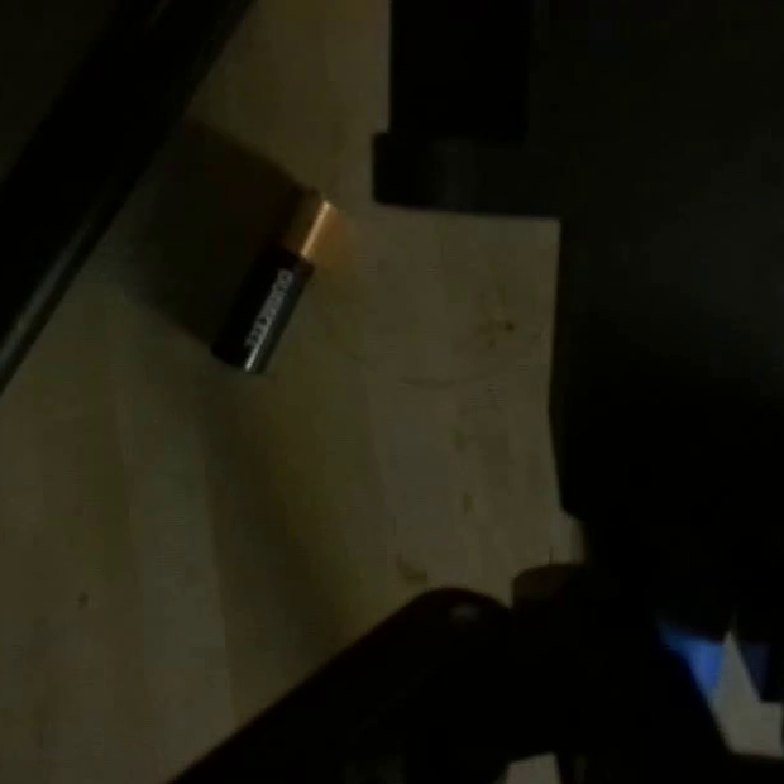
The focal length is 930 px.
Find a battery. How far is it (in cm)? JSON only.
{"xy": [282, 267], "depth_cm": 22.5}
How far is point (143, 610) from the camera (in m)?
0.238
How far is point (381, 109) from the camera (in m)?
0.239
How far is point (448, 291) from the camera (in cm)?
23.3
